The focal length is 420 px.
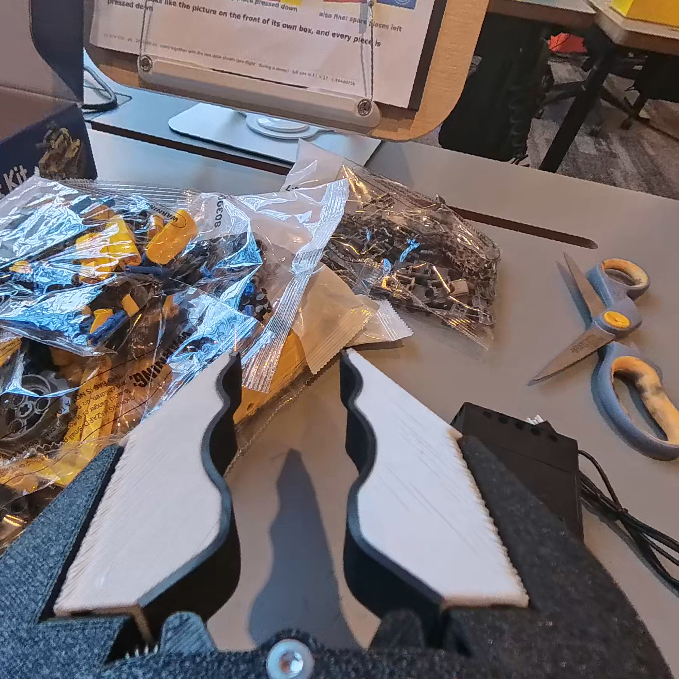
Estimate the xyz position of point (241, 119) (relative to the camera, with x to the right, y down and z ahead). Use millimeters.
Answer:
(-123, -253, 527)

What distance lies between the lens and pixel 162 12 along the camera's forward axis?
38.2cm

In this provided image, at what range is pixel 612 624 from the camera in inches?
2.35

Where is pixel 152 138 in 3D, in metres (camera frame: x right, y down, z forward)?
(-0.205, -0.208, 0.459)

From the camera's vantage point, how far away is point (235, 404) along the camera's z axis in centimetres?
12.4

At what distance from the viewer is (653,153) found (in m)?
3.09

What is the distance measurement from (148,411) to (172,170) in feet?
1.06

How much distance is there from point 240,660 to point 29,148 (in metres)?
0.36

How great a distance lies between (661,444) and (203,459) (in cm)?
26.1

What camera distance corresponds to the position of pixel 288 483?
0.631 ft

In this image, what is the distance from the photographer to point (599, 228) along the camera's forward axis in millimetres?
471

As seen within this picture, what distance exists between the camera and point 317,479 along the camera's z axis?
0.20m

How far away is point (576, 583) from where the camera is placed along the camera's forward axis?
0.214ft

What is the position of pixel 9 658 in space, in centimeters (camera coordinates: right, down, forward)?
(-4.4, 4.2, 4.5)

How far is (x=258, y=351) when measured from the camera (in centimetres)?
17.7
